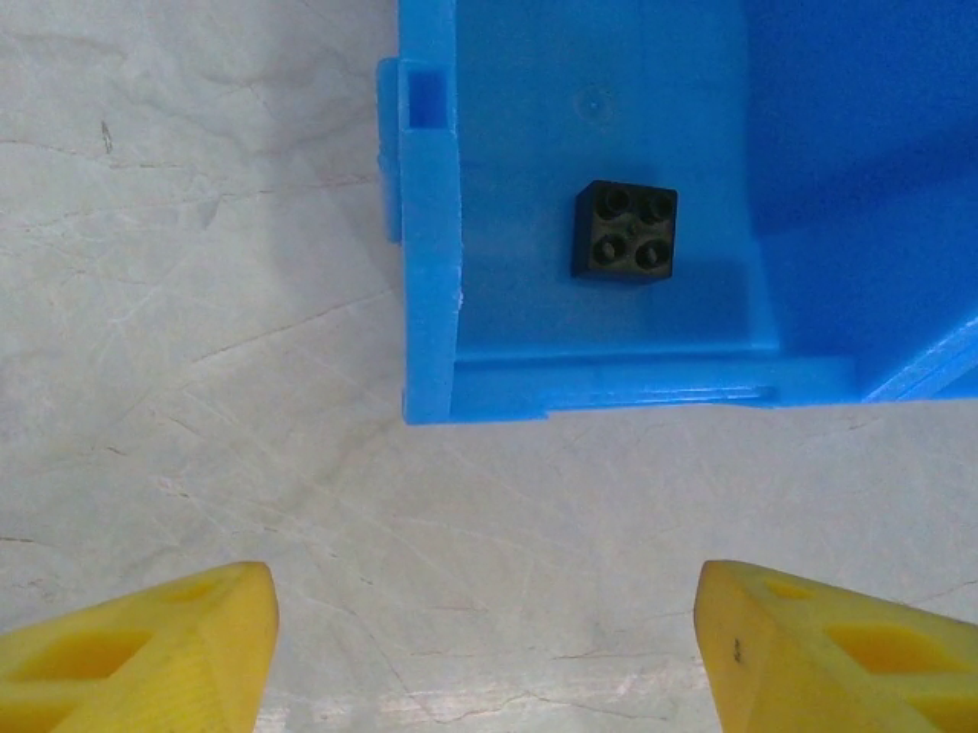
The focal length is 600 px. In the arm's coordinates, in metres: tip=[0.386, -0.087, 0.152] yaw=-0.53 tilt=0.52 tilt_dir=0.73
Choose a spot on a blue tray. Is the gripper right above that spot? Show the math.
Blue tray: at (810, 129)
Spot straight below the gripper: (422, 478)
Error right in the image ≈ 0.129 m
Error up in the image ≈ 0.121 m
Image right, in the arm's axes = (cos(yaw), sin(yaw)) = (cos(-0.53), sin(-0.53)) = (0.863, -0.506)
Image up, in the arm's axes = (-sin(yaw), cos(yaw)) = (0.506, 0.863)
Move = error right * image right + error up * image up = 0.129 * (0.863, -0.506) + 0.121 * (0.506, 0.863) = (0.173, 0.039) m
Goal = tip + move = (0.386, -0.087) + (0.173, 0.039) = (0.559, -0.048) m
Length of the move = sqrt(0.173^2 + 0.039^2) = 0.177 m
Lined up (within 0.02 m)? 0.177 >= 0.02, so no
